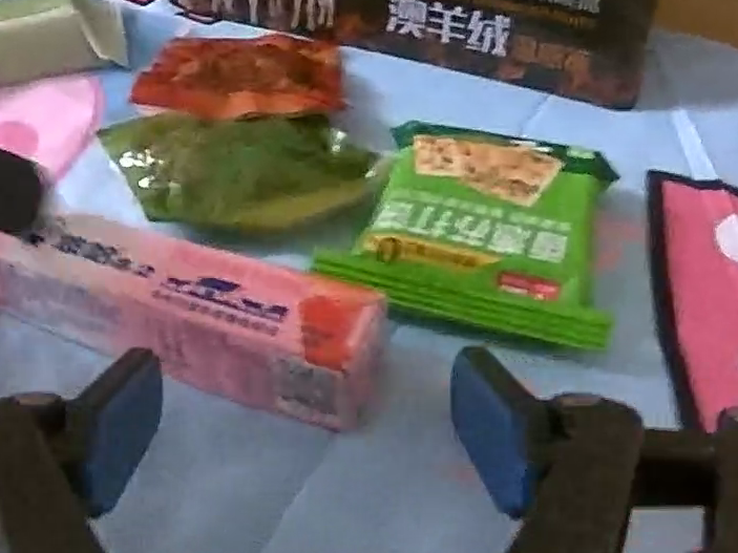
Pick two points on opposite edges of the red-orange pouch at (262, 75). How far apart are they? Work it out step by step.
Actual size ≈ 7.3 cm
Opposite edges: (136, 80), (345, 73)
Size in the image = √((345 − 136)² + (80 − 73)²) = 209 px
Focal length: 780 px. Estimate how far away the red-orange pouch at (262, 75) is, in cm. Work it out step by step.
Depth = focal length × actual size / size in the image = 780 × 7.3 / 209 = 27.2 cm
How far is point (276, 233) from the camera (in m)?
0.20
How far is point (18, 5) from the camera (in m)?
0.30
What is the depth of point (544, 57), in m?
0.27
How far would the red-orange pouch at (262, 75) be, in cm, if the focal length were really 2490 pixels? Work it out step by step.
Depth = focal length × actual size / size in the image = 2490 × 7.3 / 209 = 87.0 cm
